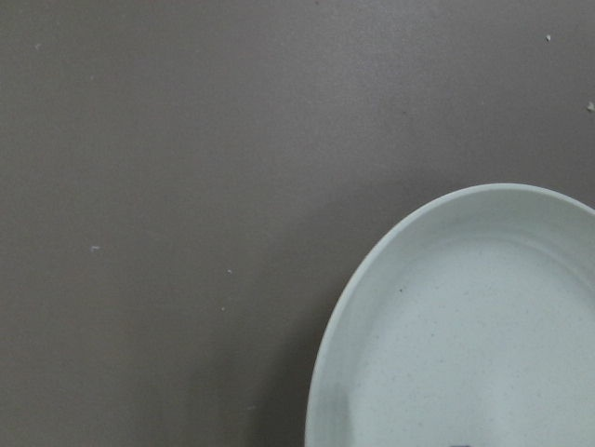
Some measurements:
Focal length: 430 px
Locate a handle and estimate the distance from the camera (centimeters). No handle in this image.
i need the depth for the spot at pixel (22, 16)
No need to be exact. Approx. 18 cm.
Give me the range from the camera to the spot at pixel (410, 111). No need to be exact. Approx. 22 cm.
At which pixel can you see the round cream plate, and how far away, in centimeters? (465, 334), 19 cm
